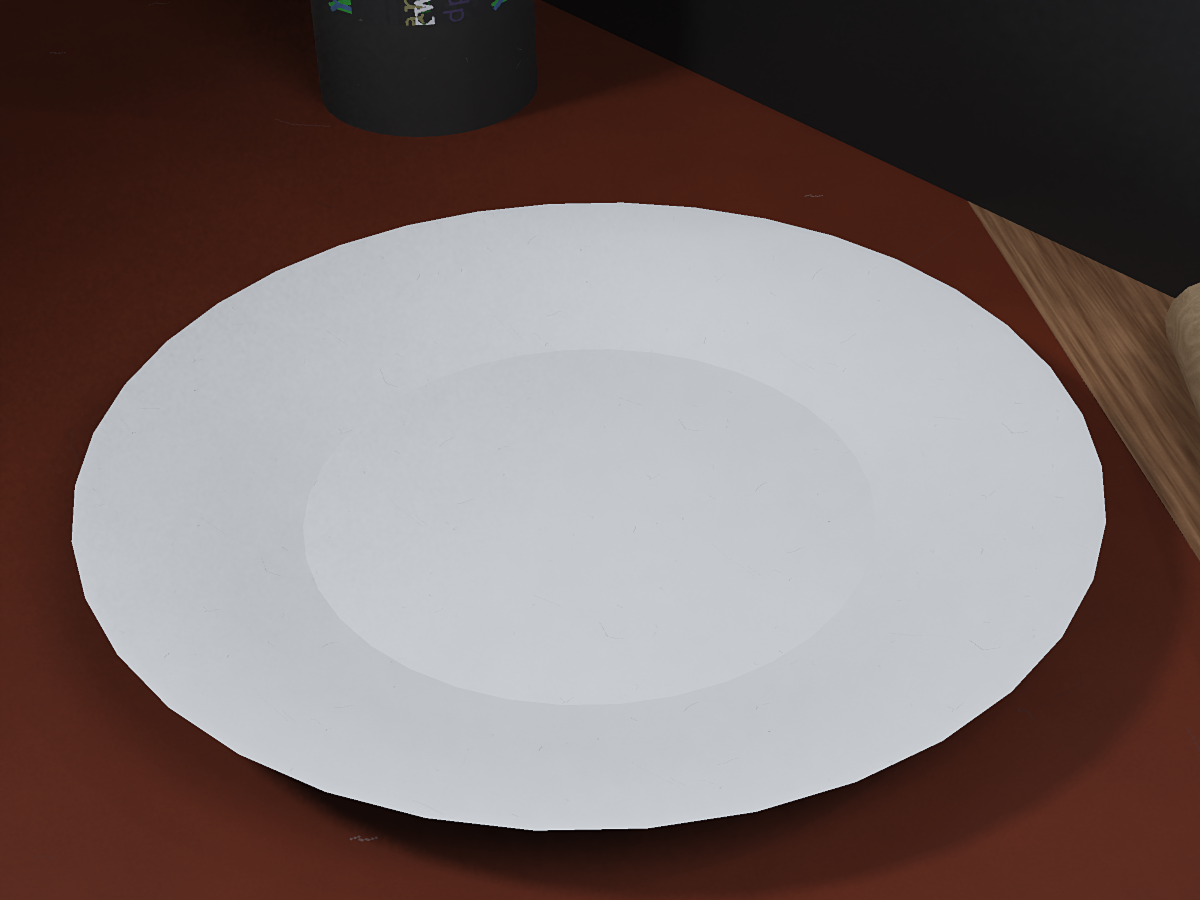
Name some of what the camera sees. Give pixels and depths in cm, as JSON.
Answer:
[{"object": "plate", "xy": [588, 516], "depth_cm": 46.5}]

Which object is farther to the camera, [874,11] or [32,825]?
[874,11]

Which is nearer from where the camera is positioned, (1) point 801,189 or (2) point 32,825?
(2) point 32,825

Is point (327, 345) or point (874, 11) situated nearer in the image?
point (327, 345)

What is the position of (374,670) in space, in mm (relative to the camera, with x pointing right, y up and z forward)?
(-50, -49, 419)

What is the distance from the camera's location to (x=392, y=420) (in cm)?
49.9

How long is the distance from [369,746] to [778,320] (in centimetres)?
19.2

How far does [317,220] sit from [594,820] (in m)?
0.285

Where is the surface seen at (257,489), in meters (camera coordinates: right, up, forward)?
(-0.085, -0.010, 0.470)

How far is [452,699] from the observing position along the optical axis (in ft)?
1.351

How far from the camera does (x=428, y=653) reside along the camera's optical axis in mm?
427

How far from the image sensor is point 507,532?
46.1 centimetres

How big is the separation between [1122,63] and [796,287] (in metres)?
0.110

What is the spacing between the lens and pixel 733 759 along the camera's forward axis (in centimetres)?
38.3

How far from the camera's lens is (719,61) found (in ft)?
2.171

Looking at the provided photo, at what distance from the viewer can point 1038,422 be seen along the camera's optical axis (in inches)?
18.47

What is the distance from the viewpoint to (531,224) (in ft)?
1.806

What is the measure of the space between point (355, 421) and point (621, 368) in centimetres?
7.4
